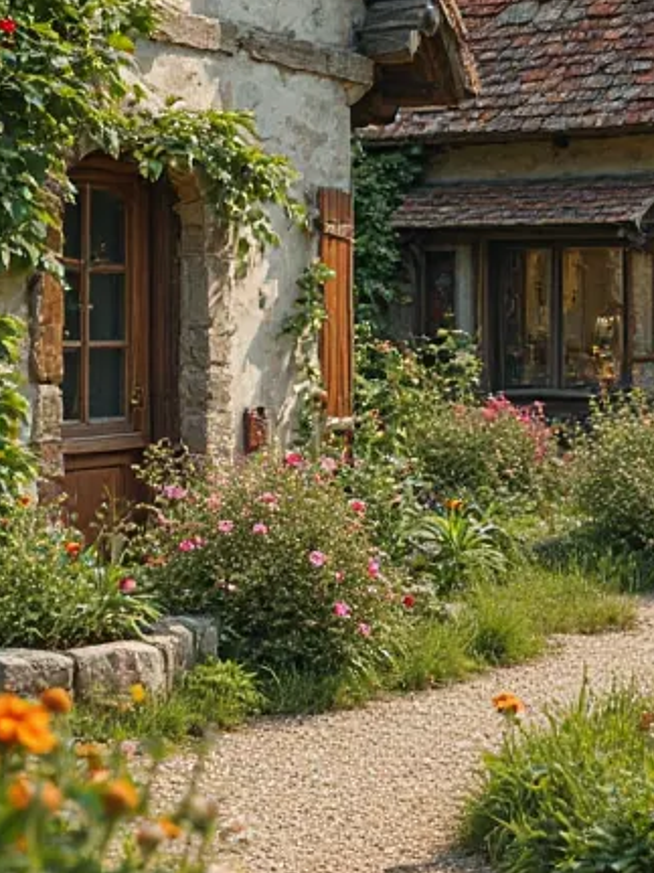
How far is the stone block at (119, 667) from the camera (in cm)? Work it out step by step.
Edge pixels: (73, 671), (169, 667)
Actual size: about 37.3 cm
Size in pixels = sqrt((169 - 73)^2 + (671 - 667)^2) = 96 px
Focal length: about 1710 px
Depth = focal length * actual size / size in pixels = 1710 * 37.3 / 96 = 664.4 cm
